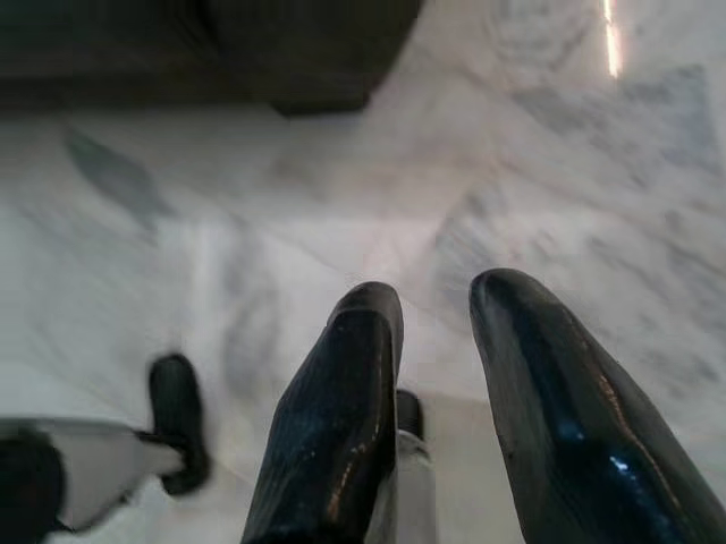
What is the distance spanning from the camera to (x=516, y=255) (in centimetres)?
66.4

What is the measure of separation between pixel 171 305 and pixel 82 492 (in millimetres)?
308

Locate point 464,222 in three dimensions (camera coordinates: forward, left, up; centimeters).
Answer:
(66.8, -15.1, 6.2)

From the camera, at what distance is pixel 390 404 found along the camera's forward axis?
0.211 feet

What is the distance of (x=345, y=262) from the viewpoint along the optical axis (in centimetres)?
66.9

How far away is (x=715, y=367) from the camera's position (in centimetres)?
63.8

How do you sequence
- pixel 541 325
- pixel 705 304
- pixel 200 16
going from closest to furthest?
pixel 541 325 < pixel 200 16 < pixel 705 304

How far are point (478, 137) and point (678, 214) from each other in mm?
310

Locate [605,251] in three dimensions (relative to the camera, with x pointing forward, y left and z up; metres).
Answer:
(0.660, -0.353, 0.021)

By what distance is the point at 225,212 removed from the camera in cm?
69.2

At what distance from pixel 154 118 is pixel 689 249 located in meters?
0.862

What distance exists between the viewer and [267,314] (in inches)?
26.12

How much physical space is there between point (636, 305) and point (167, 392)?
26.42 inches

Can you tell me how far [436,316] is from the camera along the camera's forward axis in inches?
25.95

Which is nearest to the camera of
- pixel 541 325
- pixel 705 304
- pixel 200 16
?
pixel 541 325

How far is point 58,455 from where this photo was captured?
39.2 cm

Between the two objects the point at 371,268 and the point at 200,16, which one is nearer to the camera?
the point at 200,16

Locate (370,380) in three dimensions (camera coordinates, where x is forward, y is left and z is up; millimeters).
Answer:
(64, -1, -16)

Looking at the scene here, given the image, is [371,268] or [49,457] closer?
[49,457]

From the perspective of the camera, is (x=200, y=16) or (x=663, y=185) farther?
(x=663, y=185)

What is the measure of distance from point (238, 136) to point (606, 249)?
23.07 inches

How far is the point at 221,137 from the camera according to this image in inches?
29.39

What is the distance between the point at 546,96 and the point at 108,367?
2.473ft
